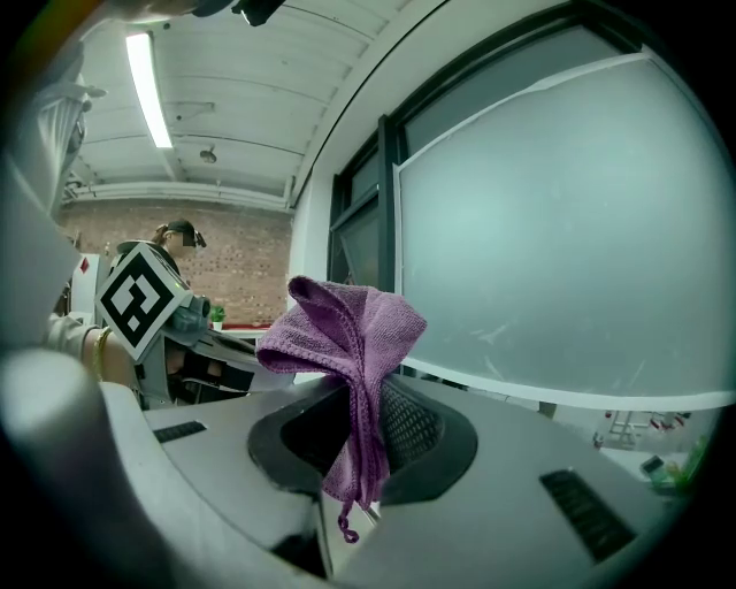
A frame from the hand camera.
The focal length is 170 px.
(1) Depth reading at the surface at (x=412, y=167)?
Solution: Roughly 0.93 meters.
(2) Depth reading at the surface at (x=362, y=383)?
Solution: Roughly 0.09 meters.
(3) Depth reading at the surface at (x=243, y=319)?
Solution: Roughly 2.17 meters.
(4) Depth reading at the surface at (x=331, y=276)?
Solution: Roughly 1.69 meters.
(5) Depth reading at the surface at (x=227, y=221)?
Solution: Roughly 2.04 meters.
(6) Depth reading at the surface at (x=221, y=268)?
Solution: Roughly 2.02 meters.
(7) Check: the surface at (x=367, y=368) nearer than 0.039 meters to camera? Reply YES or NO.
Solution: NO.
